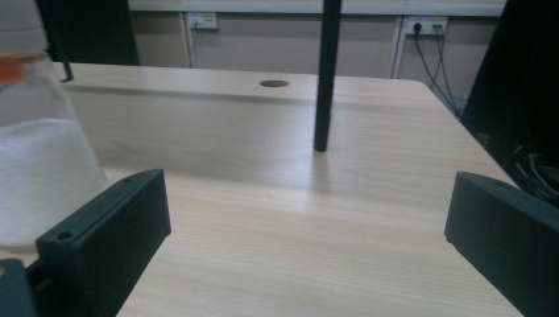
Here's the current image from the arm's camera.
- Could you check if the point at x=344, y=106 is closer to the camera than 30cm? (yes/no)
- no
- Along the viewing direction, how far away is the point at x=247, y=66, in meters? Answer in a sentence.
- The estimated depth of the point at x=247, y=66 from the camera is 1.717m.
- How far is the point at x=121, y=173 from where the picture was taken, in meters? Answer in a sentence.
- Looking through the camera, the point at x=121, y=173 is about 0.237m away.
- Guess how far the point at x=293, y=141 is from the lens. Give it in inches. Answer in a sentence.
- The distance between the lens and the point at x=293, y=141 is 11.6in.
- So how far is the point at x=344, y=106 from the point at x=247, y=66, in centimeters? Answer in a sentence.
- In the real scene, the point at x=344, y=106 and the point at x=247, y=66 are separated by 143.3cm, point to point.
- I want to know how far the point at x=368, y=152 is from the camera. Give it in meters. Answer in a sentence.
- From where the picture was taken, the point at x=368, y=152 is about 0.278m away.
